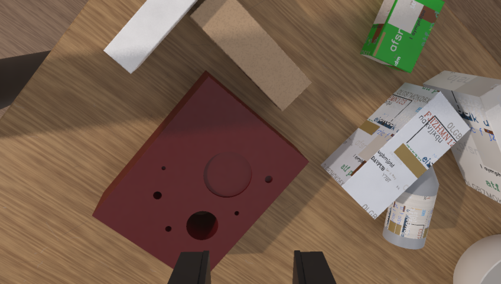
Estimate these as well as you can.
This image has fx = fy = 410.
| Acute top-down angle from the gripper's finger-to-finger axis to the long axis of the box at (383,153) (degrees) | 44 |
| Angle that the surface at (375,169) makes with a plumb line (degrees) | 90 |
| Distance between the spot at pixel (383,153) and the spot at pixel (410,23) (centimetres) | 15 |
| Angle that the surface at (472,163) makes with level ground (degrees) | 90 |
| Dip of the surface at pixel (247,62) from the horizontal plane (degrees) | 0 |
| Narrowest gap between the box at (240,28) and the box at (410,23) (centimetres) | 8 |
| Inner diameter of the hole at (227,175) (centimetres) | 5 |
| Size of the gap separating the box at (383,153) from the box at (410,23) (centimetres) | 2 |
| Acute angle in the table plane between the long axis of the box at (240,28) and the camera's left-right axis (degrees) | 46 |
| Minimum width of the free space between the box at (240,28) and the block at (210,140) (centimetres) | 2 |
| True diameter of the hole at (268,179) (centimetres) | 1 |
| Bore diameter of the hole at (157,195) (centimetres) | 1 |
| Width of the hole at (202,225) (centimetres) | 4 |
